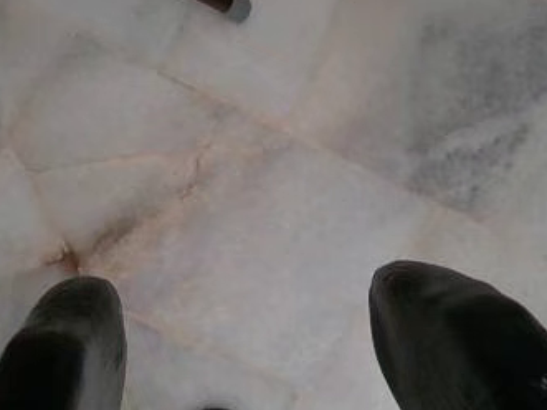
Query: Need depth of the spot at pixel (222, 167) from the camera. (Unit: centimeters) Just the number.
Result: 70
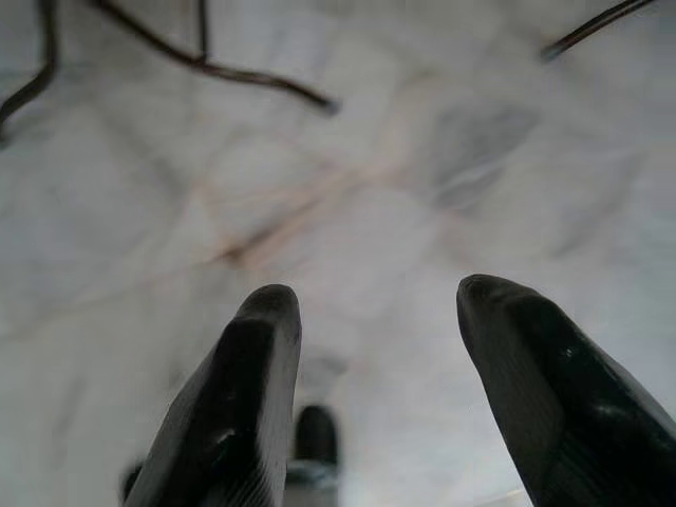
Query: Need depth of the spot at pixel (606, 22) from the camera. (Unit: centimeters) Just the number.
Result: 77
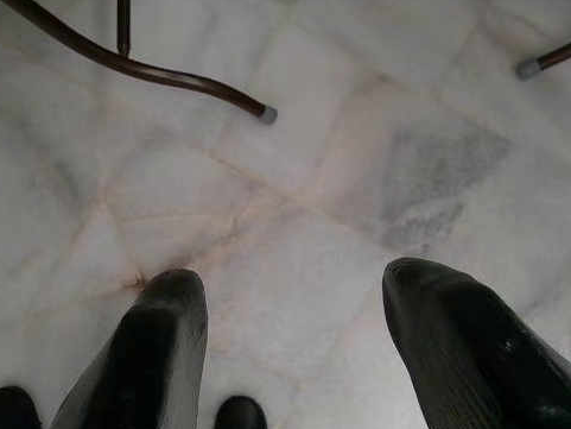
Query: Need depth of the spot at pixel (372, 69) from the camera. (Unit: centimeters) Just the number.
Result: 82
